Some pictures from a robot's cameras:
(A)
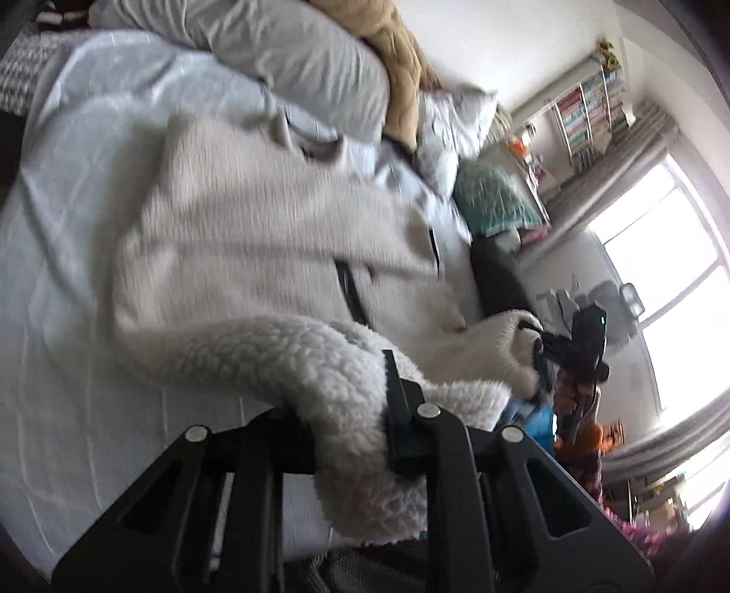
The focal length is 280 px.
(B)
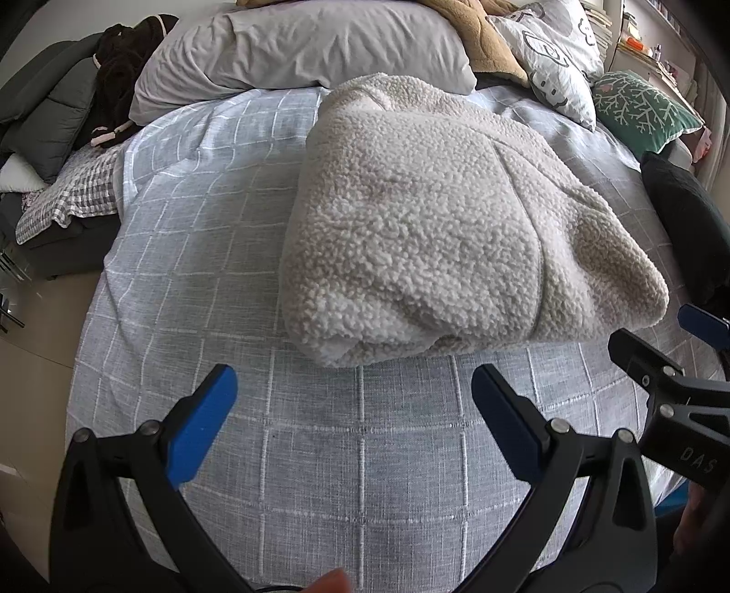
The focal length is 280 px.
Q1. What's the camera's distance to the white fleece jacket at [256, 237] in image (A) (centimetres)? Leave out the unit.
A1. 31.3

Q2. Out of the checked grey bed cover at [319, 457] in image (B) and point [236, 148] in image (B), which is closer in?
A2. checked grey bed cover at [319, 457] in image (B)

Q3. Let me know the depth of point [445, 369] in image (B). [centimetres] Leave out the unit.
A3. 19.3

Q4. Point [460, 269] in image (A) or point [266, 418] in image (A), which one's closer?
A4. point [266, 418] in image (A)

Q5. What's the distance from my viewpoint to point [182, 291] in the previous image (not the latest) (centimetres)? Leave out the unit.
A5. 22.5

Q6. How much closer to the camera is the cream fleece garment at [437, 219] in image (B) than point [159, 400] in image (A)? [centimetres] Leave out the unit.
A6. 2.5

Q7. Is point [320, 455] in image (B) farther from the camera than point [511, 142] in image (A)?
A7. no

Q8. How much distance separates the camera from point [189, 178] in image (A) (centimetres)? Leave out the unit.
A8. 27.4

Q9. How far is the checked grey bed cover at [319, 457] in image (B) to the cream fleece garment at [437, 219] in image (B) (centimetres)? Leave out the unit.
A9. 16.2

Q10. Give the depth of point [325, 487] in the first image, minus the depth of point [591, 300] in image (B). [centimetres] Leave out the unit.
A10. -6.7

